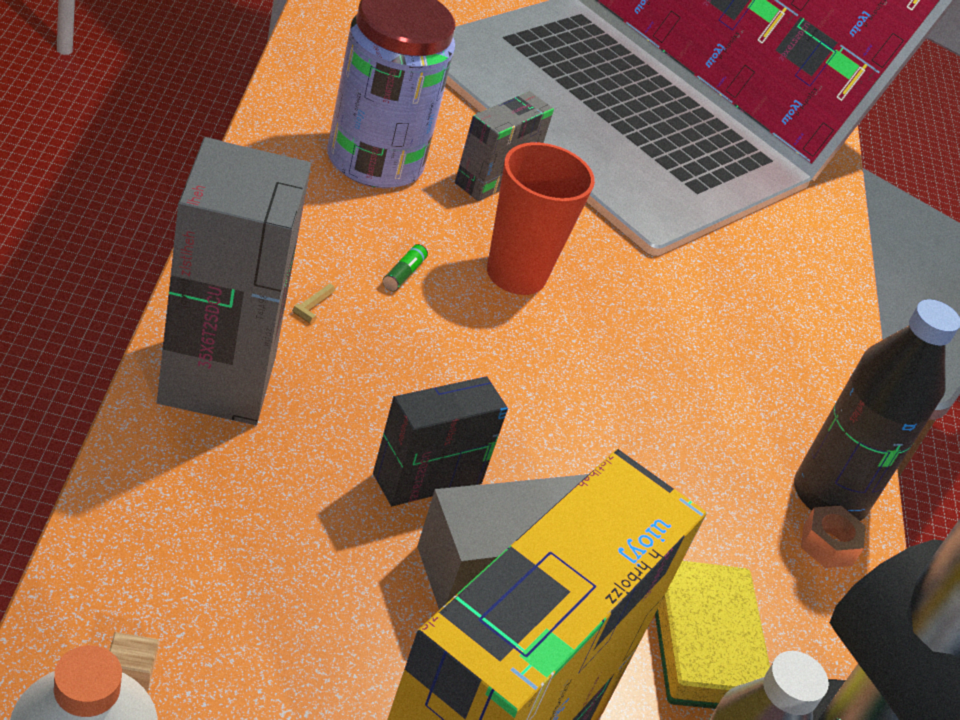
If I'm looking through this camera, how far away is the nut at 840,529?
105 centimeters
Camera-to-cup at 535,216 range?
110 centimeters
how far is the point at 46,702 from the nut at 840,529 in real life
59 centimeters
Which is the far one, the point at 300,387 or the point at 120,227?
The point at 120,227
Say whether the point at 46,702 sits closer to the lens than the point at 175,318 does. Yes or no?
Yes
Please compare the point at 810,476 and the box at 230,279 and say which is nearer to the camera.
The box at 230,279
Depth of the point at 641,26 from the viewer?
146 centimeters
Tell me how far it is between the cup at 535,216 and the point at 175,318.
30 centimeters
